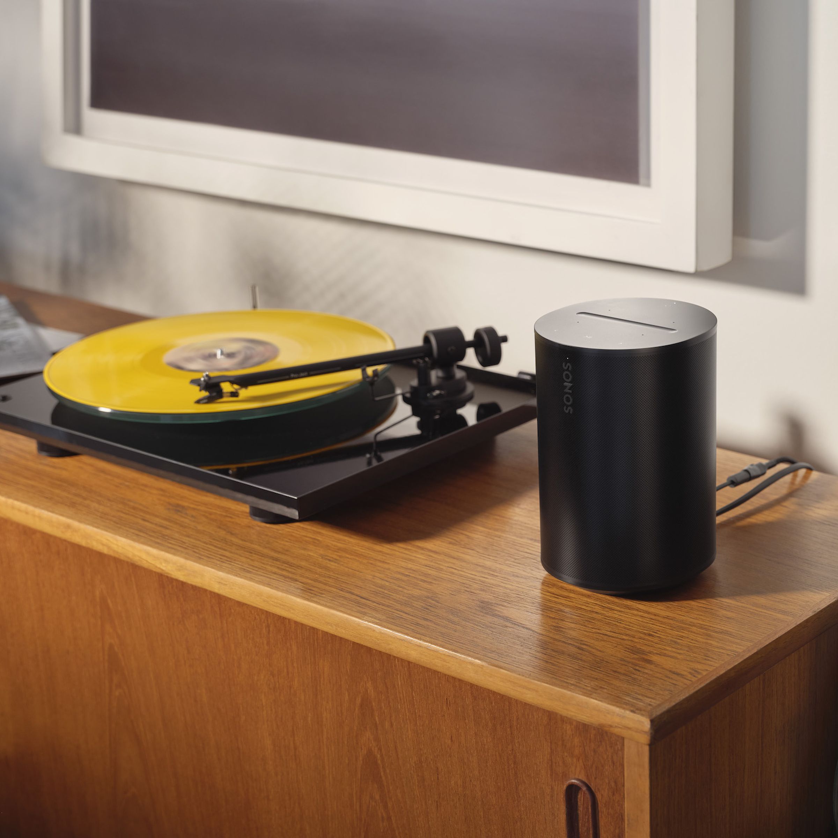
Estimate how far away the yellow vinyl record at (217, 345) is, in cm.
226.5
